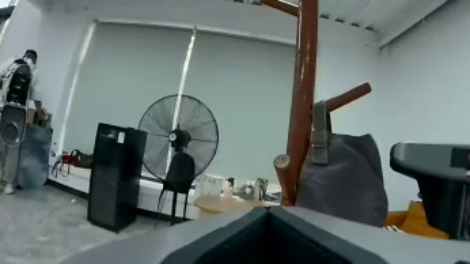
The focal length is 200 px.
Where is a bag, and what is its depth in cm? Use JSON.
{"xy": [341, 173], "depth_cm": 21.0}
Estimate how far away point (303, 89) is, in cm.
28.4
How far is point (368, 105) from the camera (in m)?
2.750
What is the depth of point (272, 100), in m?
2.780
